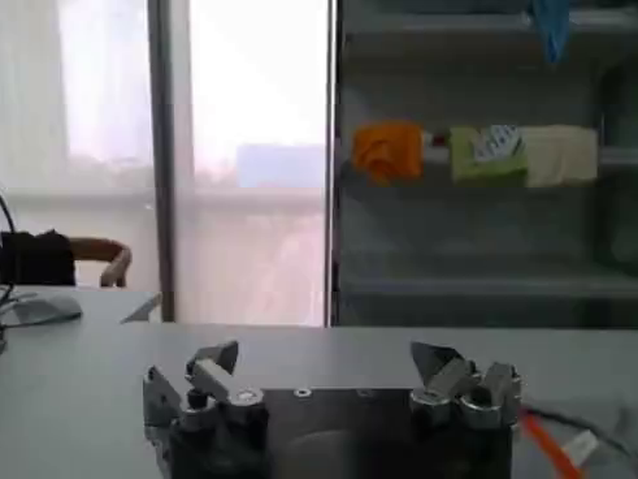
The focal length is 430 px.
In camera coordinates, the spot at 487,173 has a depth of 45.1 in.
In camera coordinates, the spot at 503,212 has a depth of 60.9 in.
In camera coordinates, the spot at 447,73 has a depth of 59.5 in.
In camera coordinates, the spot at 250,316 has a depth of 72.1 in.
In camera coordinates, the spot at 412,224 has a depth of 61.1 in.
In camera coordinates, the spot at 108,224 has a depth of 71.8 in.
